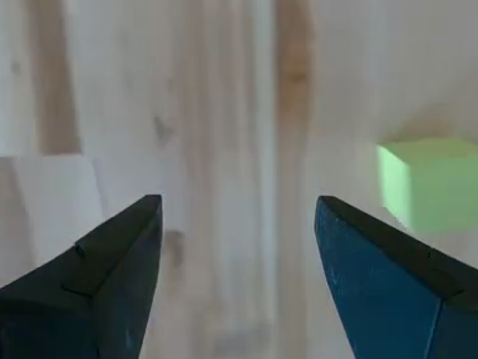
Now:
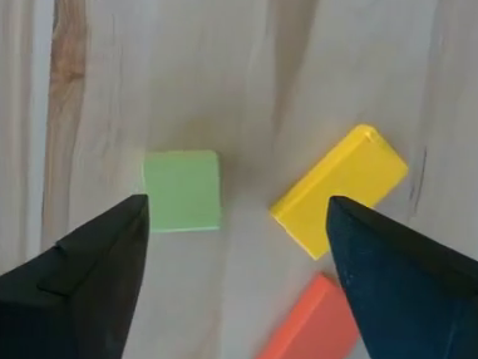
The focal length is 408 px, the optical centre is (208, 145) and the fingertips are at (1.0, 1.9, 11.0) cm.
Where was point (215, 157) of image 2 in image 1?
[477, 148]
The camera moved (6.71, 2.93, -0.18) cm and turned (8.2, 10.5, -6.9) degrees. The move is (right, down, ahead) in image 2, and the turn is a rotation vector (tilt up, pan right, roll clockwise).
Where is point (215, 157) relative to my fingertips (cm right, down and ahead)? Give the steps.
Same point in image 1: (477, 148)
Lens distortion: small
Corrected for the turn = (477, 148) rotated by (-8.2, -10.5, 6.9) degrees = (378, 229)
Shift in x = 378 − 215 = 163 px
Pixels from centre = 378 − 208 = 170 px
Depth = (focal length × move right − pixels from centre × move ahead) ÷ shift = (408 × 6.71 − 170 × (-0.18)) ÷ 163 = (2737.68 − (-30.6)) ÷ 163 = 2768.28 ÷ 163 = 17.0 cm
Right of the camera = (x − centre x) × depth ÷ focal length = (215 − 208) × 17.0 ÷ 408 = 0.3 cm
Down from the camera = (y − centre y) × depth ÷ focal length = (157 − 145) × 17.0 ÷ 408 = 0.5 cm
From the fingertips = (right, down, depth) − fingertips = (0.3, 0.5, 17.0) − (1.0, 1.9, 11.0) = (-0.7, -1.4, 6.0) cm
Between the fingers? no
